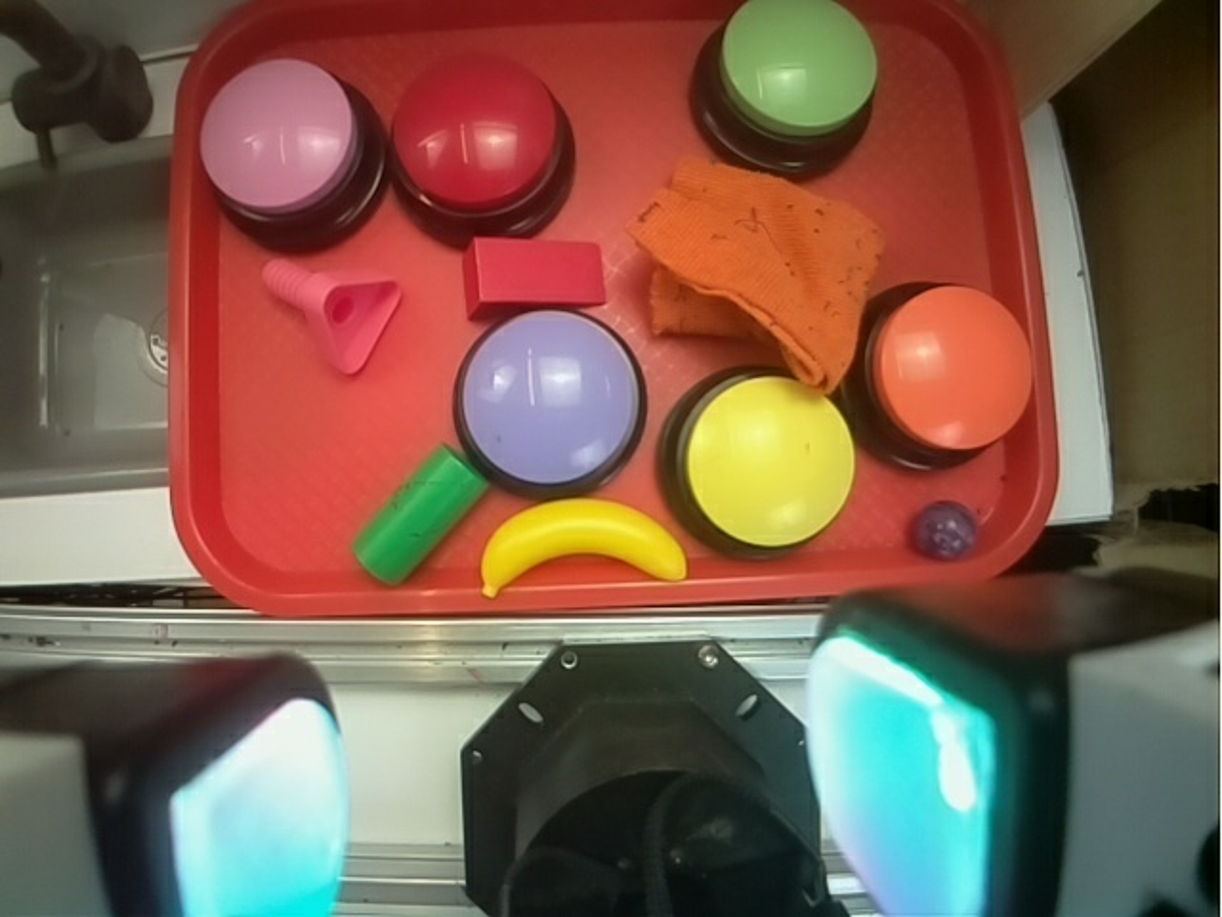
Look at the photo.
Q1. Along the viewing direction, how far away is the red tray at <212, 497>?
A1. Estimated at 28.0 centimeters.

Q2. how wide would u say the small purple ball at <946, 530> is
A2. My estimate is 2.9 centimeters.

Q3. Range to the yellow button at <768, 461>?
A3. The yellow button at <768, 461> sits about 25.7 centimeters away.

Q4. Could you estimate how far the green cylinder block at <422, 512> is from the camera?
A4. The camera is 26.1 centimeters from the green cylinder block at <422, 512>.

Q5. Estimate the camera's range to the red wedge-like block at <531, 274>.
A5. Maybe 28.0 centimeters.

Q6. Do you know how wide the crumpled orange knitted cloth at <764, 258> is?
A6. I'd say 7.3 centimeters.

